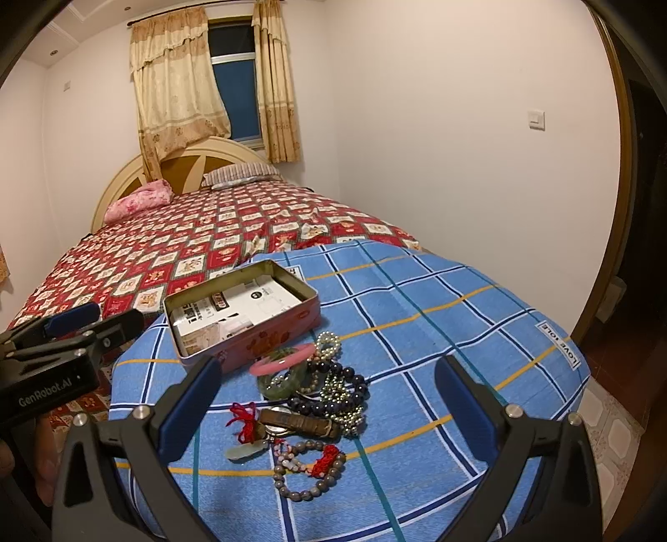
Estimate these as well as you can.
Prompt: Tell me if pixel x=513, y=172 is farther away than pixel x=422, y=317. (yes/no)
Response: Yes.

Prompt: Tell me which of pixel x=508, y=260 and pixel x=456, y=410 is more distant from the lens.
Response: Pixel x=508, y=260.

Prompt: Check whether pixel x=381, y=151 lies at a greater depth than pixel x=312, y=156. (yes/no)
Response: No.

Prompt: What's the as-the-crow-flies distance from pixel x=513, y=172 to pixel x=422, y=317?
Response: About 109.3 cm.

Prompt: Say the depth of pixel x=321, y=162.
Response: About 237.7 cm.

